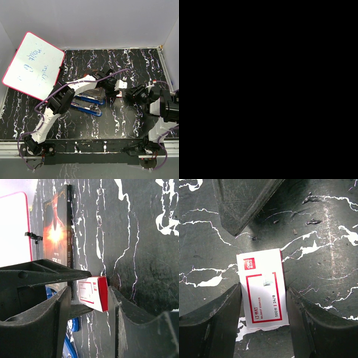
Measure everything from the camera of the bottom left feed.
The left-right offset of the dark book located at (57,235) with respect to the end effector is 7 centimetres to the left.
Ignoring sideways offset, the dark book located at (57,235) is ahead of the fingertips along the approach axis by 19 centimetres.
